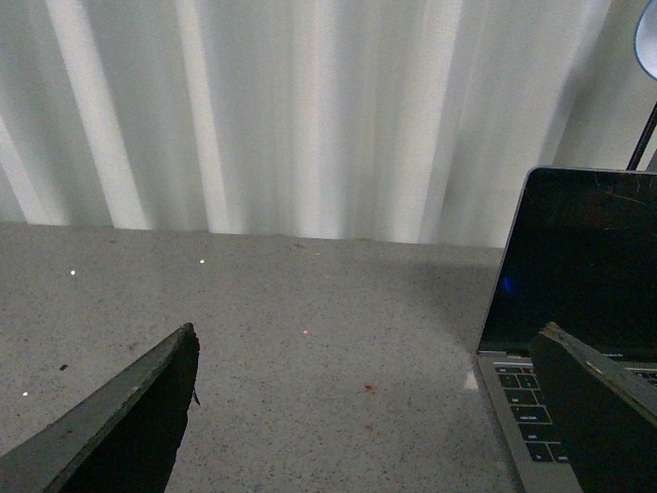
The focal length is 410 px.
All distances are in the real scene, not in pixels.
Between pixel (x=243, y=168) and pixel (x=356, y=298), the distance is 25 centimeters.
Between pixel (x=215, y=164) and pixel (x=573, y=413), the distance is 55 centimeters.
Between pixel (x=110, y=69) and pixel (x=90, y=231), the distance is 25 centimeters.
Pixel (x=573, y=413) sits 8 centimeters from the camera.
Comparing how far pixel (x=243, y=168) and pixel (x=356, y=298) are from the camera, the nearer is pixel (x=356, y=298).
Of pixel (x=110, y=69) and pixel (x=90, y=231), nearest the camera position is pixel (x=110, y=69).
The depth of pixel (x=215, y=164) is 57 centimeters.
Along the camera's viewing axis, pixel (x=66, y=184) is 62 centimeters out.
